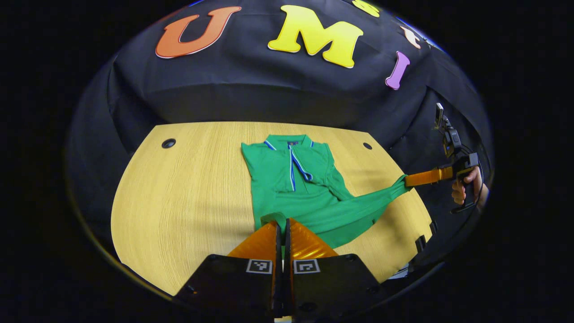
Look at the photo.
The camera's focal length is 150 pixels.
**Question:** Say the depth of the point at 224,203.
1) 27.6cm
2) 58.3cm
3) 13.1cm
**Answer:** 1

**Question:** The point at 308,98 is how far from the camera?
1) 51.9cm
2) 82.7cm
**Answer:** 1

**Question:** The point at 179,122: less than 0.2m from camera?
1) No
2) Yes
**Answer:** 1

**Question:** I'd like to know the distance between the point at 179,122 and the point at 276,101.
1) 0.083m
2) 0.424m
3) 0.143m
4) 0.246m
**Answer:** 2

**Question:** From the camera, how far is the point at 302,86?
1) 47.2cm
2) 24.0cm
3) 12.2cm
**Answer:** 1

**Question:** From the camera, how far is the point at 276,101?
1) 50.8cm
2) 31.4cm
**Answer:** 1

